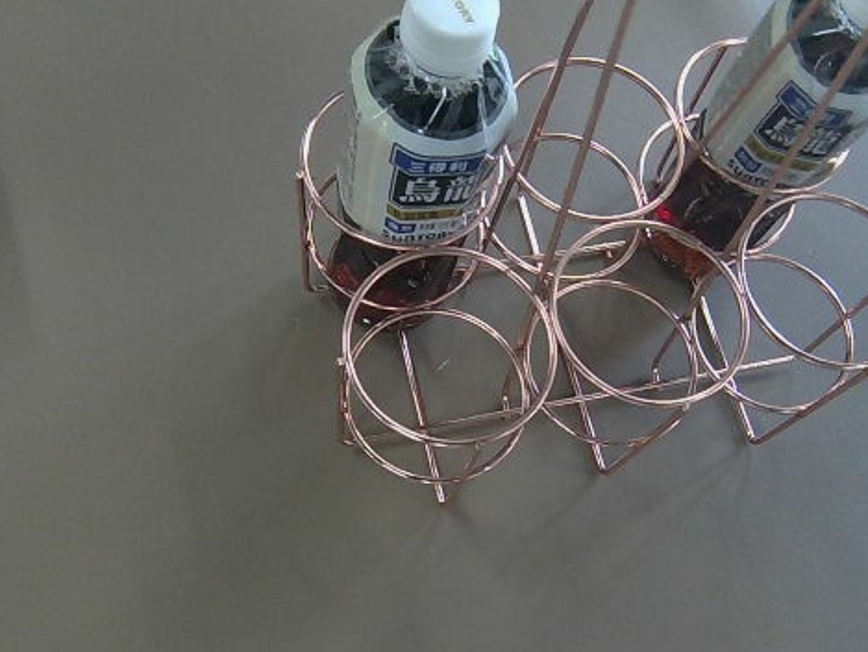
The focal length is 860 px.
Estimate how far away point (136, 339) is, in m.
0.445
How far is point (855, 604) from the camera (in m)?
0.453
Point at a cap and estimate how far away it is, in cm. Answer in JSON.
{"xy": [452, 8], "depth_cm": 26.9}
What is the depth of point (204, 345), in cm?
44.9
